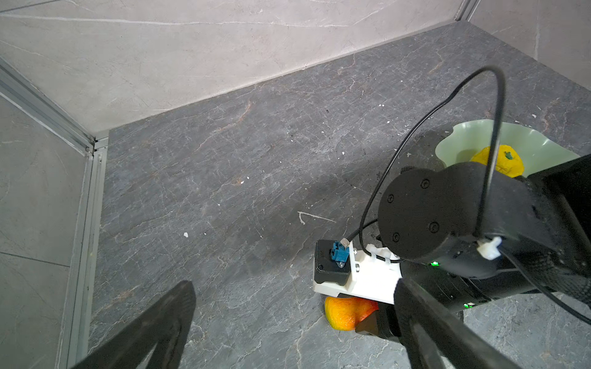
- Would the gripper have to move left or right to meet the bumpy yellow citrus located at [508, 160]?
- Easy: right.
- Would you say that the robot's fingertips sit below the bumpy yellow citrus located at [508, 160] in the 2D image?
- Yes.
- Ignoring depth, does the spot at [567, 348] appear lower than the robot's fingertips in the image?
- Yes.
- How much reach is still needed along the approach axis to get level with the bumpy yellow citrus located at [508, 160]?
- Roughly 248 millimetres.
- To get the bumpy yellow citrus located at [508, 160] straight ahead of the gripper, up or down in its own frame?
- Shift down.
